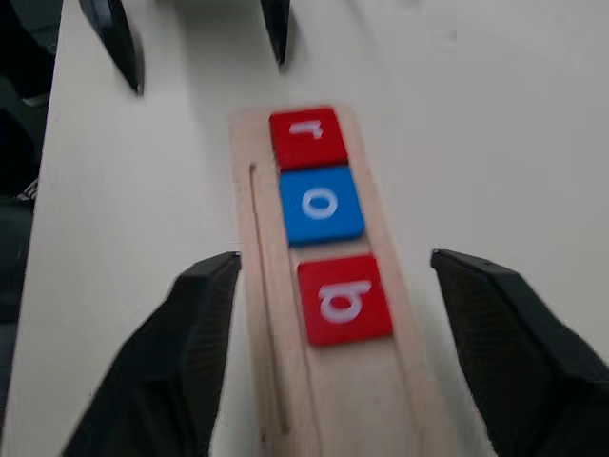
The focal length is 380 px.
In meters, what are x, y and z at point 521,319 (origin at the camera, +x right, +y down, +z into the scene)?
(0.040, 0.016, 0.067)

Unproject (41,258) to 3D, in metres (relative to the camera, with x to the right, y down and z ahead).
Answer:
(-0.105, 0.012, 0.151)

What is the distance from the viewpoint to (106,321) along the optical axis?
141 mm

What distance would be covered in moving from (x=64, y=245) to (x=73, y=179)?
3.2cm

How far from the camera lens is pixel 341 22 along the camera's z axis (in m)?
0.22

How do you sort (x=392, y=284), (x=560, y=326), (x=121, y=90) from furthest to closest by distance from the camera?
(x=121, y=90)
(x=392, y=284)
(x=560, y=326)

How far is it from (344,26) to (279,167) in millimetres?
116

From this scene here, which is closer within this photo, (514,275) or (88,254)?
(514,275)

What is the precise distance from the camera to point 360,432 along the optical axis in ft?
0.41

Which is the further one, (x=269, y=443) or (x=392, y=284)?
(x=392, y=284)

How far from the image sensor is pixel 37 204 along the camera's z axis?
16.2 cm

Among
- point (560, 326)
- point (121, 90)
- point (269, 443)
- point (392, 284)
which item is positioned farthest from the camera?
point (121, 90)

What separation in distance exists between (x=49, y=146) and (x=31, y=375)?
0.341ft

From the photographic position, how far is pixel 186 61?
201 mm

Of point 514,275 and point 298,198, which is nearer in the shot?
point 514,275

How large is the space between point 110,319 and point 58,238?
44 mm

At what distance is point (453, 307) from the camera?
3.73 inches

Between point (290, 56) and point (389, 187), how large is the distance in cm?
9.5

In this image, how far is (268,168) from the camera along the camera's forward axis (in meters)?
0.17

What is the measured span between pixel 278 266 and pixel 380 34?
159mm

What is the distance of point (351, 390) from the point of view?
13.1 cm

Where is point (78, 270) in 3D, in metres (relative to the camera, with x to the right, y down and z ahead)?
(-0.089, 0.017, 0.149)

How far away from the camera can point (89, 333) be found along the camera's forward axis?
0.14m
